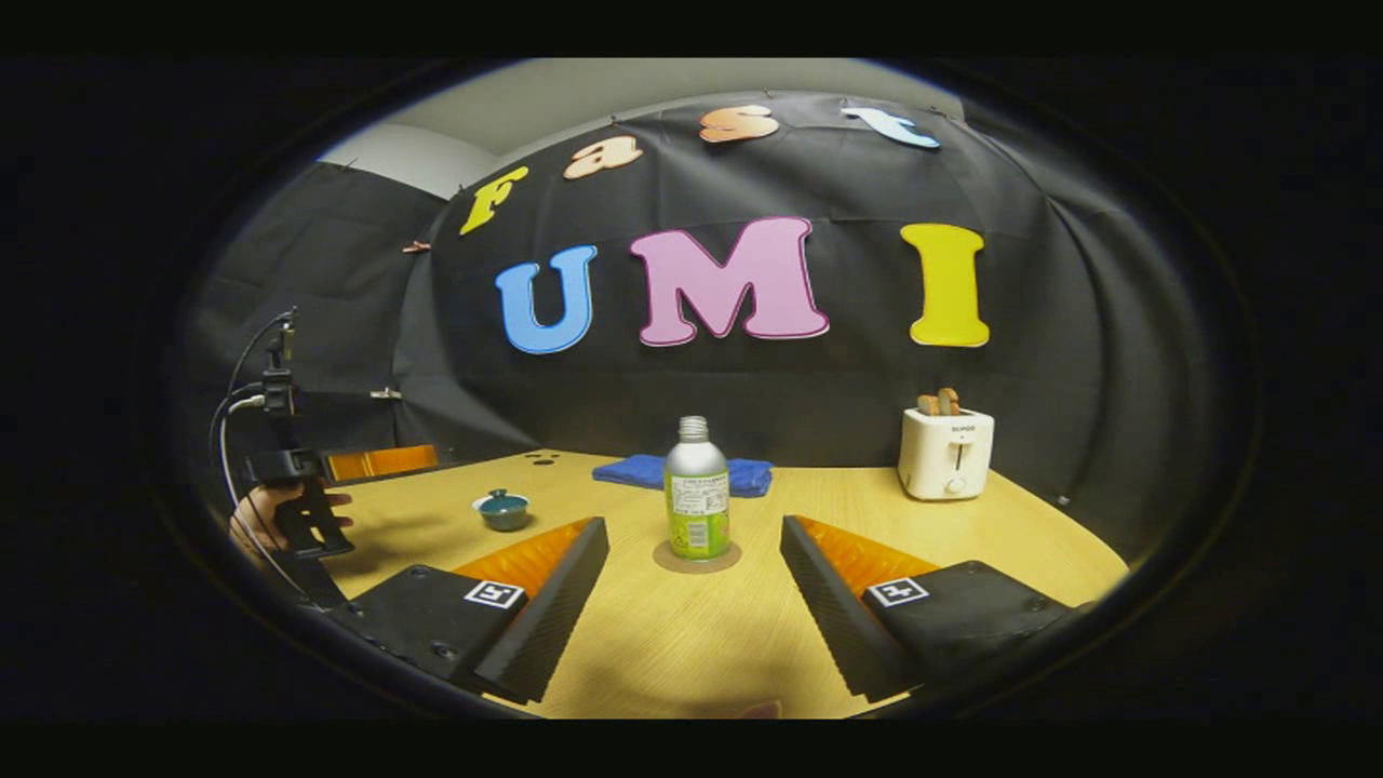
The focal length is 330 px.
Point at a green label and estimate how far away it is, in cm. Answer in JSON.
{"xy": [698, 495], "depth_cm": 30.8}
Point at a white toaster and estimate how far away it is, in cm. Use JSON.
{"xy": [948, 441], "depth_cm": 35.7}
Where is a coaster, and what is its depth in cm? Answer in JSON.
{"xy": [684, 565], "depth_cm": 31.6}
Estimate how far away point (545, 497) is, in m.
0.539
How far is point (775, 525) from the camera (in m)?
0.405
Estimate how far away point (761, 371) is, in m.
0.622
